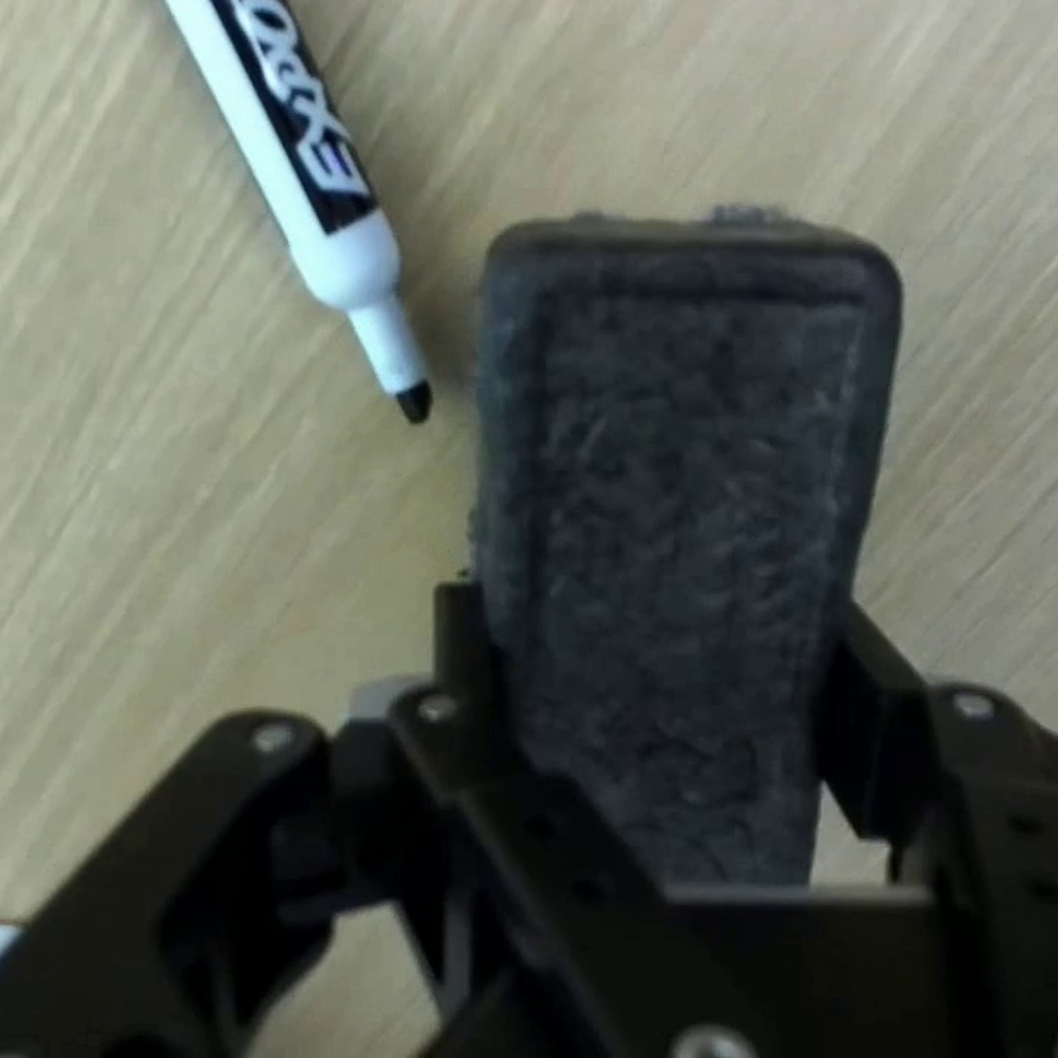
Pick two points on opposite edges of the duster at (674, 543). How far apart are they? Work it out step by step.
Actual size ≈ 5.1 cm
Opposite edges: (469, 531), (857, 554)
Size in pixels = sqrt((857 - 469)^2 + (554 - 531)^2) = 389 px
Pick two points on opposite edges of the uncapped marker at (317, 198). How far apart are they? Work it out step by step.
Actual size ≈ 1.6 cm
Opposite edges: (274, 220), (366, 175)
Size in pixels = sqrt((366 - 274)^2 + (220 - 175)^2) = 102 px
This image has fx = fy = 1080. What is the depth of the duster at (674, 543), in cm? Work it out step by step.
Distance from the camera = focal length * actual size / size in pixels = 1080 * 5.1 / 389 = 14.2 cm
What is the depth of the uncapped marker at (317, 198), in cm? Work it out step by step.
Distance from the camera = focal length * actual size / size in pixels = 1080 * 1.6 / 102 = 16.9 cm
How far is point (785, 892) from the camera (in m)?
0.098
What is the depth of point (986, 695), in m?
0.127
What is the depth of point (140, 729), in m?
0.228
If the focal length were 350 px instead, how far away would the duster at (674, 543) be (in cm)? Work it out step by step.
Distance from the camera = focal length * actual size / size in pixels = 350 * 5.1 / 389 = 4.6 cm
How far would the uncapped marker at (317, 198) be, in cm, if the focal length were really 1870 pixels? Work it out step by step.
Distance from the camera = focal length * actual size / size in pixels = 1870 * 1.6 / 102 = 29.3 cm
